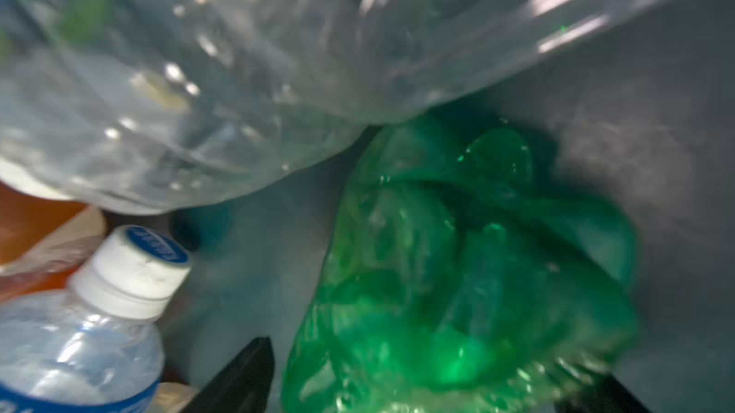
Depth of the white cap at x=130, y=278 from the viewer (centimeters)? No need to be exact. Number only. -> 11
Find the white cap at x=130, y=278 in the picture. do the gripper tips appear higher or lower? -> lower
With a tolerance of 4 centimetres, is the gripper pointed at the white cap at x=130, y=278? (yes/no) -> no
